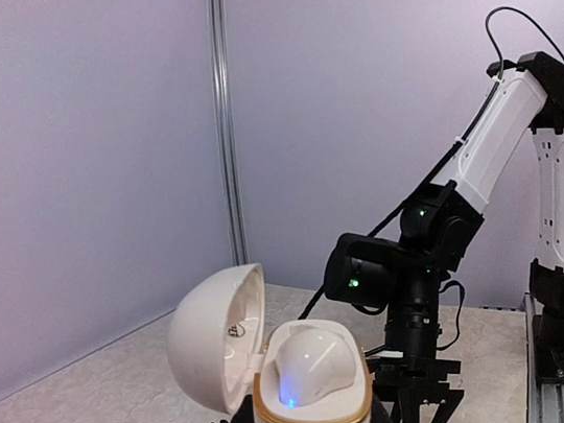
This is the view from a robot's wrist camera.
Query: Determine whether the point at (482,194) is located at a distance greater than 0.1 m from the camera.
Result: Yes
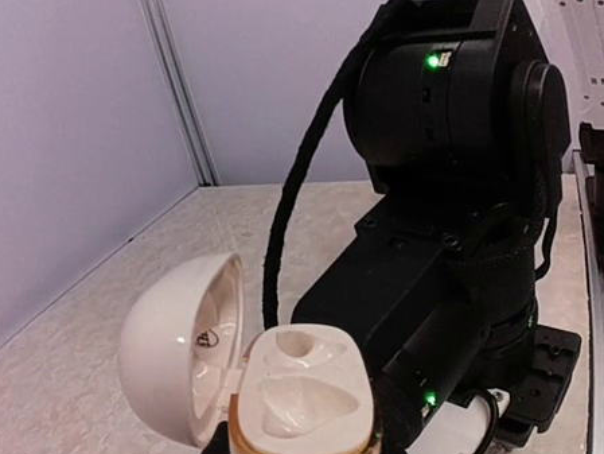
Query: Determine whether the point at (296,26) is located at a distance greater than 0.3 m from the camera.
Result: Yes
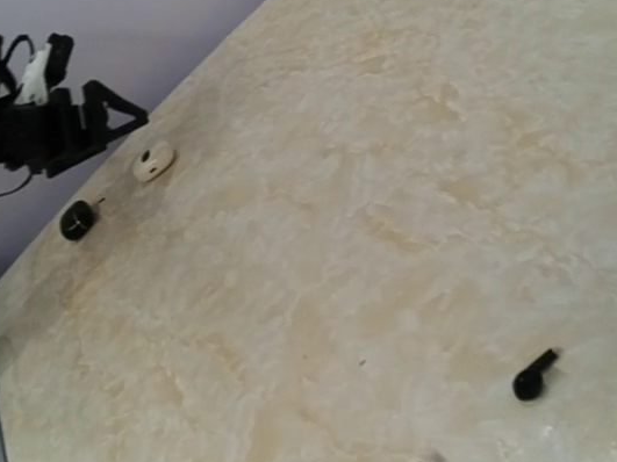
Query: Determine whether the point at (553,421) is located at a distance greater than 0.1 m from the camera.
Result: Yes
